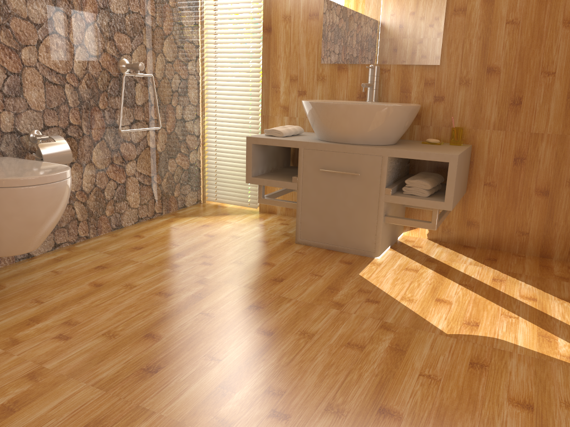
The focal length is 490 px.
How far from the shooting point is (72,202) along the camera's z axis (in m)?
2.54

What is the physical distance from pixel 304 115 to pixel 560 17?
1443mm

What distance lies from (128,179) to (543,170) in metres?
2.27

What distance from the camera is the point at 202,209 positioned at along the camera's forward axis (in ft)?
11.2

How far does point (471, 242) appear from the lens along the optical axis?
2.81 metres

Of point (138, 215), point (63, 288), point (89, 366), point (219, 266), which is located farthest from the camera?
point (138, 215)

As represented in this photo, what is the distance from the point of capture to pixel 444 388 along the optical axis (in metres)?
1.46

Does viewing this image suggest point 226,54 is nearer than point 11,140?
No

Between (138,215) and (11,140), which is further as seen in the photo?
(138,215)

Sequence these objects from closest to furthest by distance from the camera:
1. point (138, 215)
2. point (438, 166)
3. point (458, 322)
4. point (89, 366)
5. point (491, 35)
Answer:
1. point (89, 366)
2. point (458, 322)
3. point (491, 35)
4. point (438, 166)
5. point (138, 215)

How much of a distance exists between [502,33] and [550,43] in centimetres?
23

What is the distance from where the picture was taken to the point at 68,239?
2.55 meters

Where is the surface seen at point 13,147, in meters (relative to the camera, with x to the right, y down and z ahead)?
(-1.22, -0.30, 2.21)

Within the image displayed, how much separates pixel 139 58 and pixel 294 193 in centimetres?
125

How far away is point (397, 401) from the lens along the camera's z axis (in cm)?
140

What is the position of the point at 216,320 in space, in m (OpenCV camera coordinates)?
(-0.26, 0.40, 1.84)

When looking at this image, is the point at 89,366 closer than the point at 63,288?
Yes

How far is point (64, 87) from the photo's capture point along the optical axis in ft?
7.88

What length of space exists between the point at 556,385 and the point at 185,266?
159 cm

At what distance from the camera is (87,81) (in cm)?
252

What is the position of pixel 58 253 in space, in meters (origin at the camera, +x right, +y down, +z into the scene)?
(-1.13, 0.20, 2.47)

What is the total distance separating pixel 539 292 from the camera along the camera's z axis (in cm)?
219

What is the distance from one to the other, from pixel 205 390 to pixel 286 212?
1.97m
